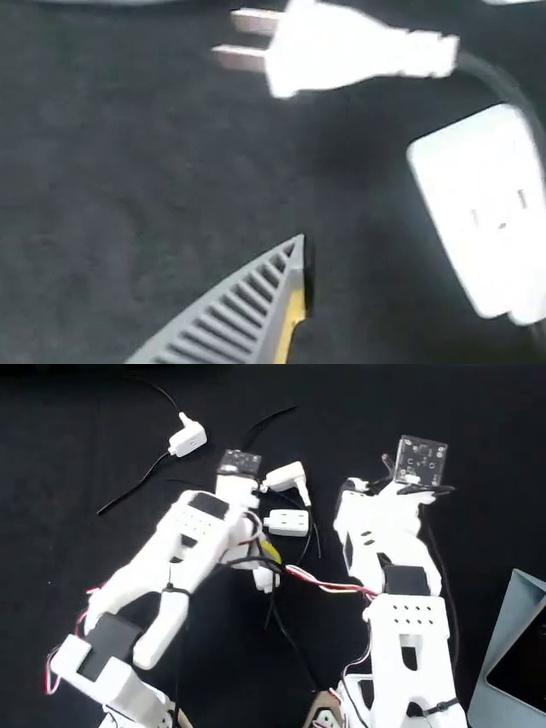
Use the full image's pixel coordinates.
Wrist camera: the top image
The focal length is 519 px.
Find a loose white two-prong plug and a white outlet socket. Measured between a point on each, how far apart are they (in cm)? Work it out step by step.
Loose white two-prong plug: at (329, 44), depth ≈ 11.7 cm
White outlet socket: at (499, 205), depth ≈ 13.1 cm
Offset across the image ≈ 5.6 cm
Depth offset = 13.1 - 11.7 = 1.4 cm
Distance = sqrt(offset across the image^2 + depth offset^2) = sqrt(5.6^2 + 1.4^2) = 5.8 cm
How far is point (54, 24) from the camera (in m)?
0.131
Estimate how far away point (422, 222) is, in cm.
14.9
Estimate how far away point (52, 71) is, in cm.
13.4
